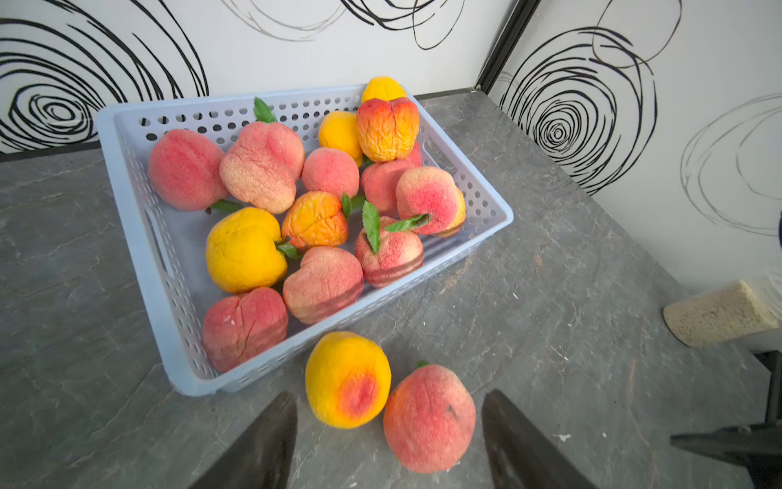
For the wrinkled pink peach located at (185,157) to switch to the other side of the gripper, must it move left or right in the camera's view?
right
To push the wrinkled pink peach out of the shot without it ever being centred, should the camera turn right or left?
right
